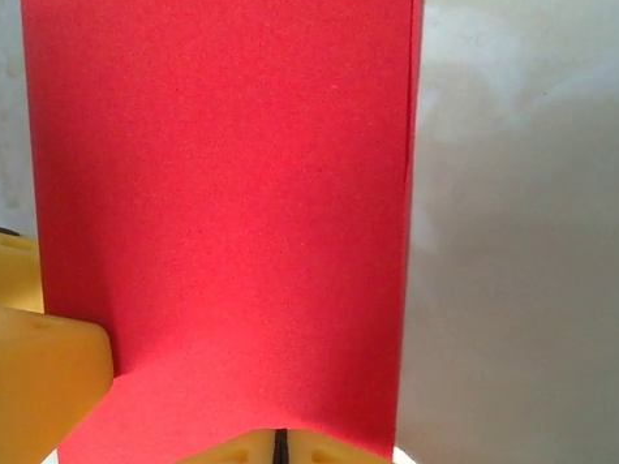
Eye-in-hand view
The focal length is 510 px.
From this vantage point, how far off is point [30, 334]? Round it. Answer: Approximately 9 cm
depth of point [431, 219]
Round it. Answer: Approximately 9 cm
Distance of point [598, 141] from camera < 3.4 cm? Write 1 for yes and 0 for no. Answer: 0
